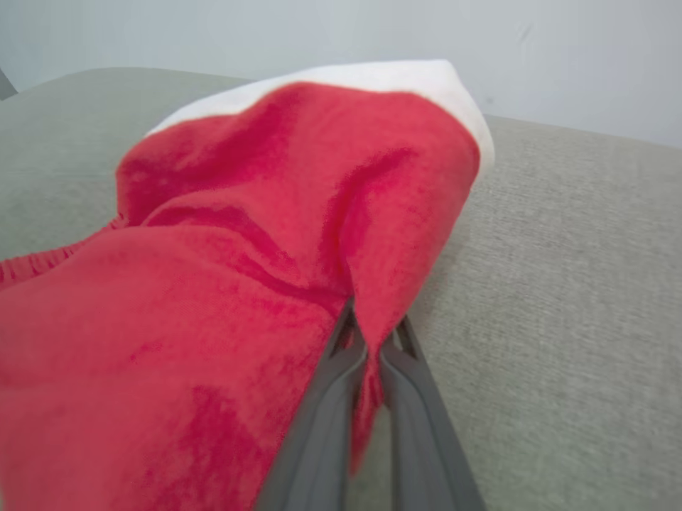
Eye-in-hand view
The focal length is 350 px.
The nearer to the camera, of the spot at (x=572, y=147) and the spot at (x=598, y=52), is the spot at (x=572, y=147).
The camera sees the spot at (x=654, y=317) at a depth of 12.1 centimetres.
In this image, the depth of the spot at (x=57, y=88) is roughly 39.7 centimetres.
